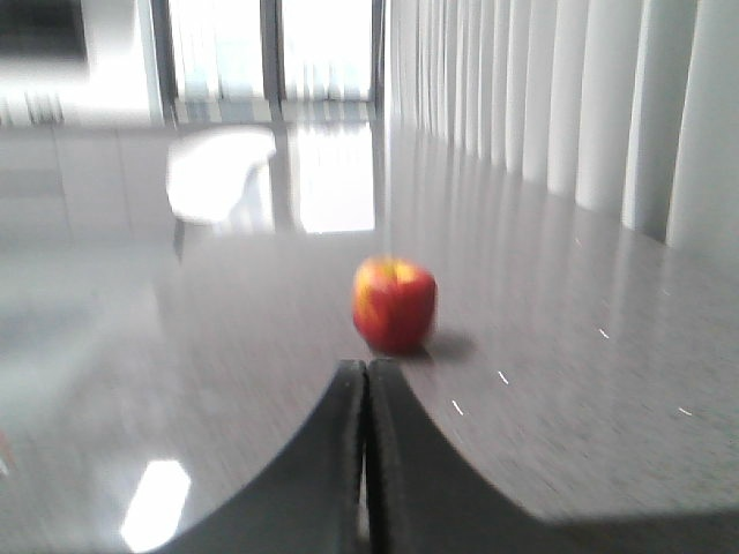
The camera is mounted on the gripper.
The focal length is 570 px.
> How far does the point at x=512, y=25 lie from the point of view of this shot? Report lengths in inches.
Estimated at 50.4 in.
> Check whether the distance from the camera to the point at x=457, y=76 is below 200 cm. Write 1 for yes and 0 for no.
1
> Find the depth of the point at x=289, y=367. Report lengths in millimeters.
It's 434 mm away.
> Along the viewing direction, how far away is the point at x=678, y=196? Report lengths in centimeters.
Looks like 77.3 cm.
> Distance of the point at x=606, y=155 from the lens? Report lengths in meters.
Around 0.980 m.
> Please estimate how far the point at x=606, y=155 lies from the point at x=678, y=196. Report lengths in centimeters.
roughly 22.8 cm
